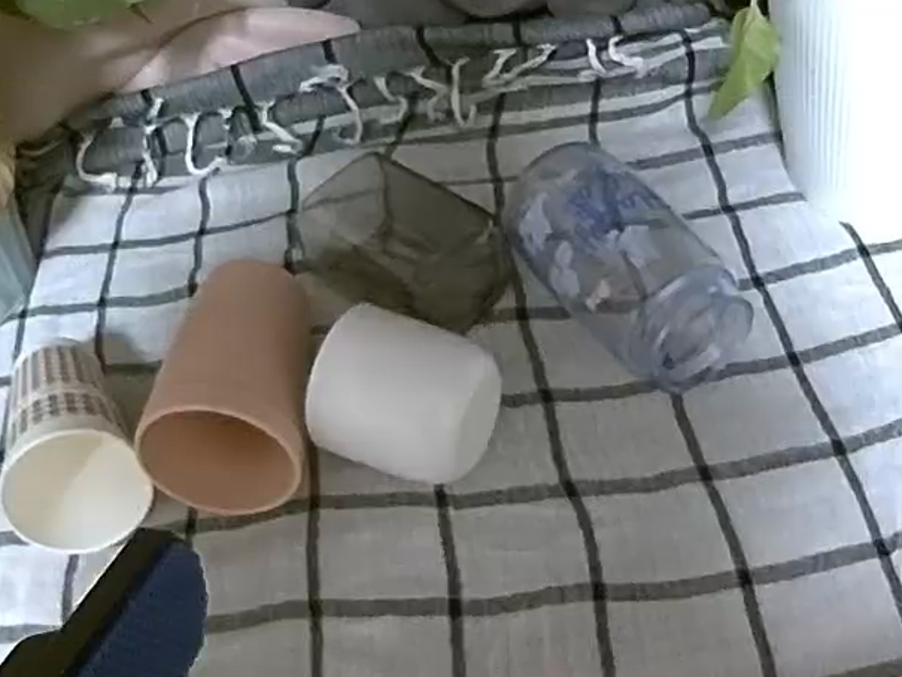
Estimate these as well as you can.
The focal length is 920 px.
Question: Scanning the image column by column from left to right, which do you reach first, the patterned paper cup at pixel x=69, y=440 or the tan cup at pixel x=230, y=400? Format: JSON
Answer: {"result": "the patterned paper cup"}

Question: From the camera's viewpoint, on which side of the white cup at pixel x=403, y=389 is the tan cup at pixel x=230, y=400 not located: right or left? Format: JSON
Answer: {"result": "right"}

Question: If the picture were rotated 90 degrees to the left, would the patterned paper cup at pixel x=69, y=440 sit below or above the white cup at pixel x=403, y=389? Format: JSON
Answer: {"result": "below"}

